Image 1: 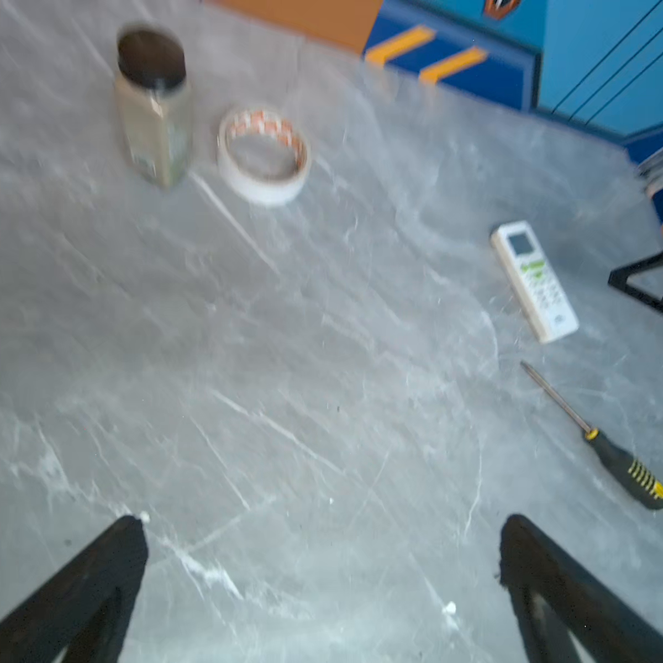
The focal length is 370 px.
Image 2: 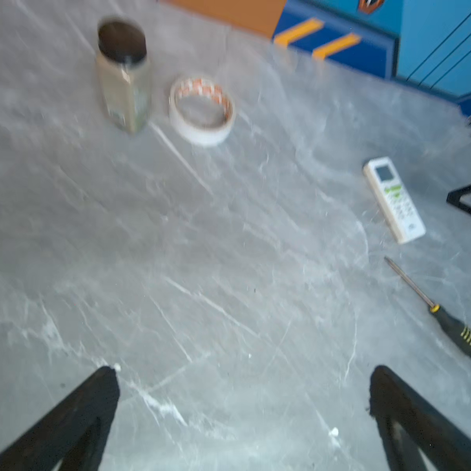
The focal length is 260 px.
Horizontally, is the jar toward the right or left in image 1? Left
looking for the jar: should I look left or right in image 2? Left
